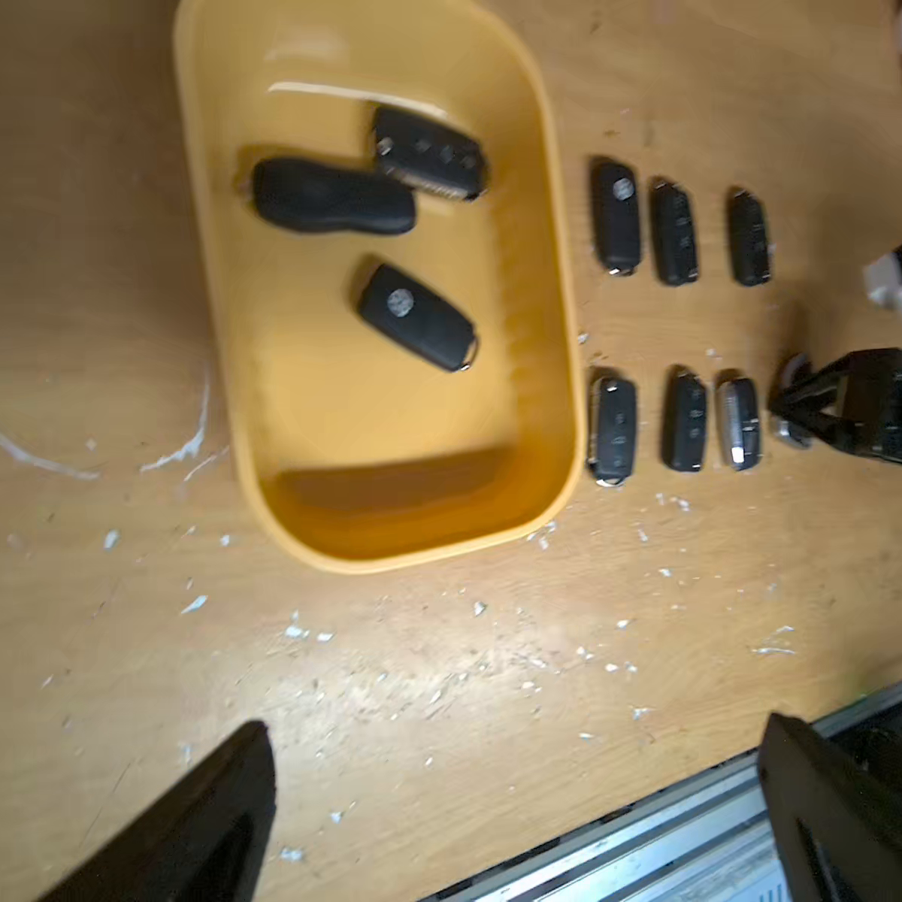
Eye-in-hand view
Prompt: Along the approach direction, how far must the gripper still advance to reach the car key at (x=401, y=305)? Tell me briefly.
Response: The car key at (x=401, y=305): 22.0cm.

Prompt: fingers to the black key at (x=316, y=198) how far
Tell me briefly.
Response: Around 25.4cm to the black key at (x=316, y=198).

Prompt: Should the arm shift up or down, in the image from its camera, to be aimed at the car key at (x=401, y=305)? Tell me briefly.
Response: In the picture, up.

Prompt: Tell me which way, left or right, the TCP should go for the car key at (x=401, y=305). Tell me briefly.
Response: Easy: left.

